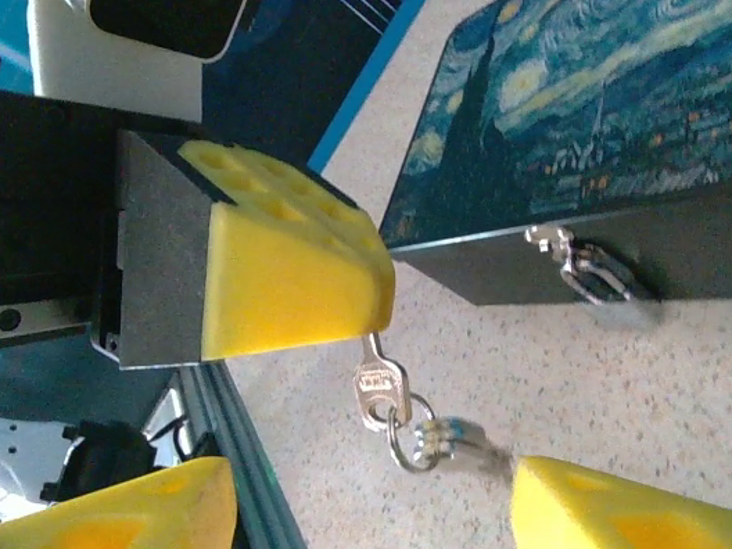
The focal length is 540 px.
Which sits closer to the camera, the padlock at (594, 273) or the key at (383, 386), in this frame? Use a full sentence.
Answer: Out of the padlock at (594, 273) and the key at (383, 386), closest to the camera is the key.
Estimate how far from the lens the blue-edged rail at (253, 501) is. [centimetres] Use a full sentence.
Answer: The camera is separated from the blue-edged rail at (253, 501) by 46.4 centimetres.
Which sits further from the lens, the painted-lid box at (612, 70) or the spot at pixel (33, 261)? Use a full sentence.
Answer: Out of the spot at pixel (33, 261) and the painted-lid box at (612, 70), the one further from the camera is the painted-lid box at (612, 70).
